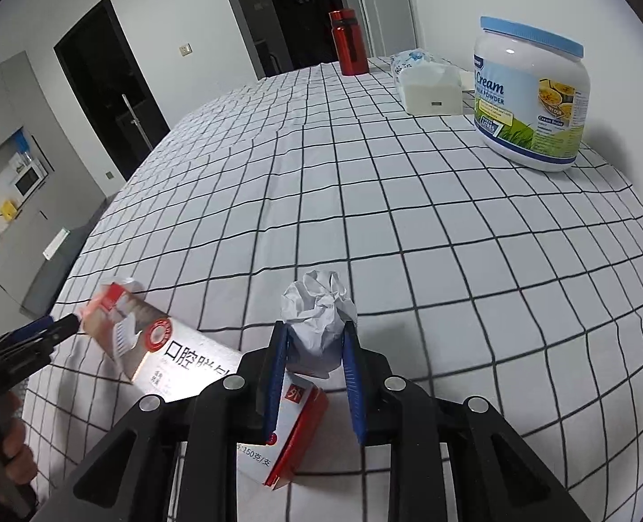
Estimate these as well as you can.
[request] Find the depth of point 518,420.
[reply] I'd estimate 10.0 centimeters.
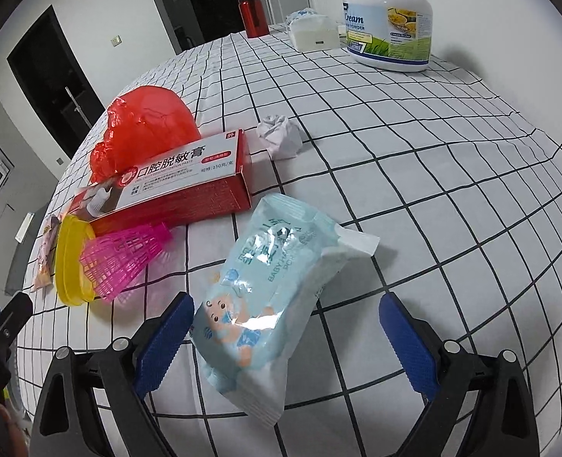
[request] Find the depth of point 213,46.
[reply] I'd estimate 59.5 centimeters.
